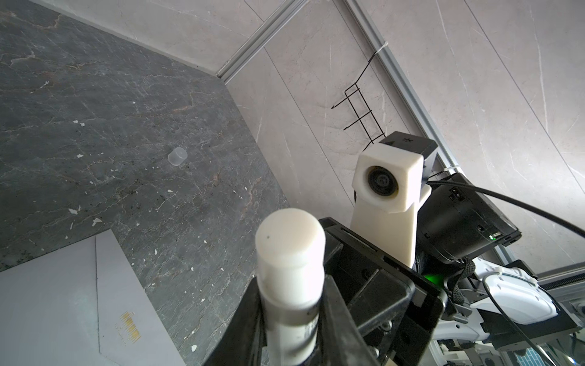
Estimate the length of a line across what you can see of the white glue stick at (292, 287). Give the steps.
True size ~ 2.1 cm
Edge pixels: (258, 287), (322, 287)
Size in the image = 322 - 258 = 64 px
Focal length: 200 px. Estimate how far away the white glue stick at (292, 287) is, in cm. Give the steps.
Depth = focal length * true size / size in the image = 200 * 2.1 / 64 = 6.6 cm
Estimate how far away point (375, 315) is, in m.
0.107
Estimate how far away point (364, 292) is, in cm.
11.9
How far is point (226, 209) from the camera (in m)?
0.453
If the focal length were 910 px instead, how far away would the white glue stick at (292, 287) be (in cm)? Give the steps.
Depth = focal length * true size / size in the image = 910 * 2.1 / 64 = 29.9 cm
